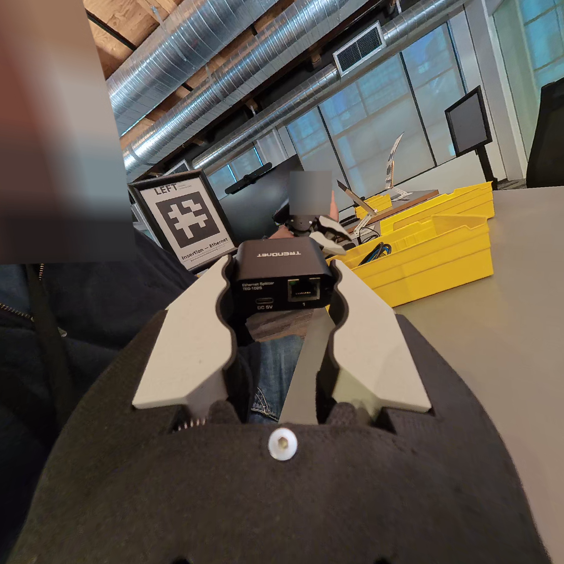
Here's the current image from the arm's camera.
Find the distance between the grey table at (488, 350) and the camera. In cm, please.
About 26.6 centimetres.

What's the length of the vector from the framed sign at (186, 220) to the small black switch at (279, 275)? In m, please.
About 0.745 metres.

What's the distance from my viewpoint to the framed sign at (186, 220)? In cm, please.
About 76.6 centimetres.

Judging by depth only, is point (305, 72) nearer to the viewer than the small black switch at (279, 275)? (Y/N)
N.

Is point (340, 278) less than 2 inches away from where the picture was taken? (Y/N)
N.

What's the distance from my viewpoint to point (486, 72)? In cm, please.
About 375.7 centimetres.

